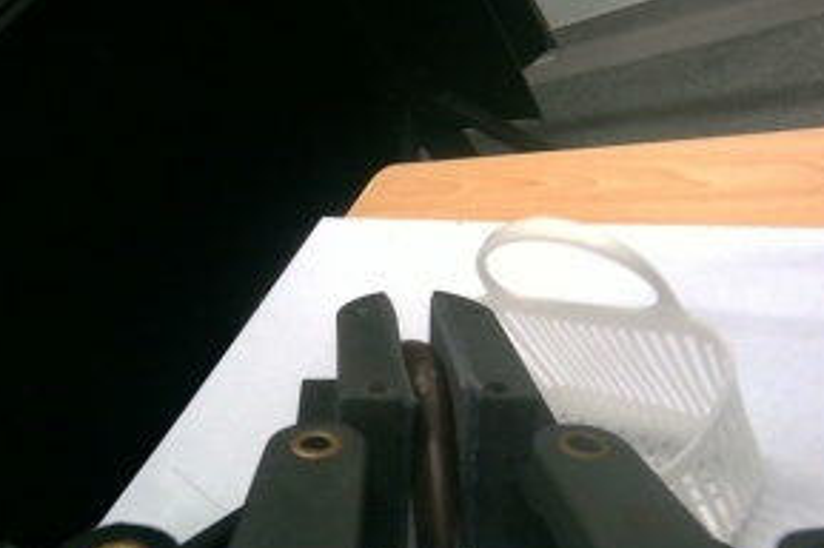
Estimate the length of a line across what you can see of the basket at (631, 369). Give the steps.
Actual size ≈ 14.8 cm
Edge pixels: (498, 232), (752, 498)
Size in the image = √((752 − 498)² + (498 − 232)²) = 368 px
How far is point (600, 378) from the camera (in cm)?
31.6
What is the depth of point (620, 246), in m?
0.226
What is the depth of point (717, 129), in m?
1.304
